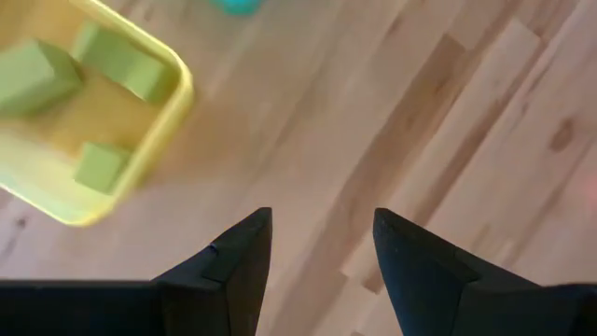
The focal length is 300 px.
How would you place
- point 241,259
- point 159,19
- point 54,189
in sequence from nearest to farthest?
point 241,259
point 54,189
point 159,19

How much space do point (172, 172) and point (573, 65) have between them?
370mm

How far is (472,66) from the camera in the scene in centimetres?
26.2

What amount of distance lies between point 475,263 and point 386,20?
0.774 feet

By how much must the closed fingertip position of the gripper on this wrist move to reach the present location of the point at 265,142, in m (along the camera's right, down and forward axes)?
(-0.039, -0.042, 0.141)

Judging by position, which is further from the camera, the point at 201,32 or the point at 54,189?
the point at 201,32

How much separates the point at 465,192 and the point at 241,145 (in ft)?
0.67

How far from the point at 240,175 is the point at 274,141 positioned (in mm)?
40

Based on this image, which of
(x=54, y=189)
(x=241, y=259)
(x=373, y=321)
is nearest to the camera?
(x=241, y=259)

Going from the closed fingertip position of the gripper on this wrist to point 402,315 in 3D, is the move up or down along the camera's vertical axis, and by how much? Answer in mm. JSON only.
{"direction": "down", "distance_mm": 22}

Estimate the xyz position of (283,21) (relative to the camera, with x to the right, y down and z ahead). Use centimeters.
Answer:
(-1.4, -12.3, 24.8)

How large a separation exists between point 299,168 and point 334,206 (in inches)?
1.77

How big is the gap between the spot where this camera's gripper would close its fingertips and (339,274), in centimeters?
17.6

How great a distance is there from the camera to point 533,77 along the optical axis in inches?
10.60

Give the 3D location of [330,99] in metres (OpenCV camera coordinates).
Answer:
(0.025, -0.059, 0.252)

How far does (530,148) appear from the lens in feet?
0.91

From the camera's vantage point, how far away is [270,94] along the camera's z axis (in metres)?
0.25

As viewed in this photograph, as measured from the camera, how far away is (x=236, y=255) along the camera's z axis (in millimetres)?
69

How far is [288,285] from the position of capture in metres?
0.26

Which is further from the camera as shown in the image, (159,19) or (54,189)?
(159,19)

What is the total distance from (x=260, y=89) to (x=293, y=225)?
0.12m

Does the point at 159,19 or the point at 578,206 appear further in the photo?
the point at 578,206

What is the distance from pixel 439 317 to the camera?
68mm

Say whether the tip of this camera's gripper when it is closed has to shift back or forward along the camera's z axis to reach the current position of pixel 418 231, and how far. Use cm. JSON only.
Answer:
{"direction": "back", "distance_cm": 2.3}

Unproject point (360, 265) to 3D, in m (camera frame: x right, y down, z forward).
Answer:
(0.054, 0.085, 0.269)

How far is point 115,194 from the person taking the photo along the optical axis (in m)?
0.19

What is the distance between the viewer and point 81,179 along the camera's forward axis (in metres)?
0.22
